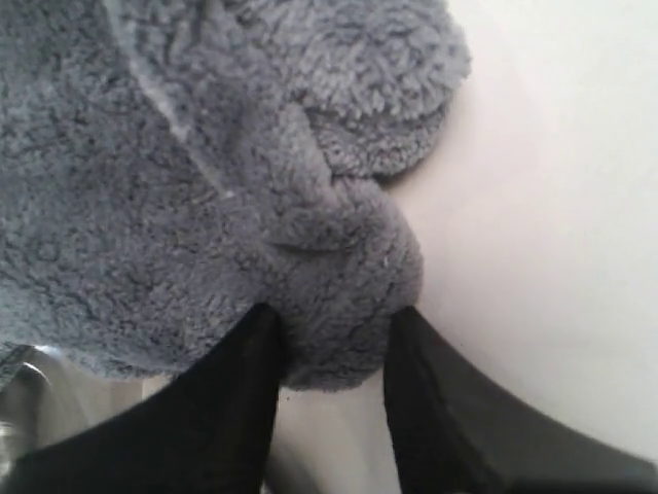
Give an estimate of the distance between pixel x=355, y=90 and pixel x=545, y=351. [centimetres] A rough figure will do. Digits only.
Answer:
7
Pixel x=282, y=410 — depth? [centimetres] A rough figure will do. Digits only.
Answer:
15
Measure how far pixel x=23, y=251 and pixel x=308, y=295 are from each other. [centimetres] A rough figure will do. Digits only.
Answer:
6
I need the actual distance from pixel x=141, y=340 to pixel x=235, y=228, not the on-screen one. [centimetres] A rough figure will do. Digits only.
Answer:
4
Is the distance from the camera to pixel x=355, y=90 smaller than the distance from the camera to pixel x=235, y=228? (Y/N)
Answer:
Y.
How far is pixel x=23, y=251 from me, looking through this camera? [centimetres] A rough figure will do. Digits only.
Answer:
10
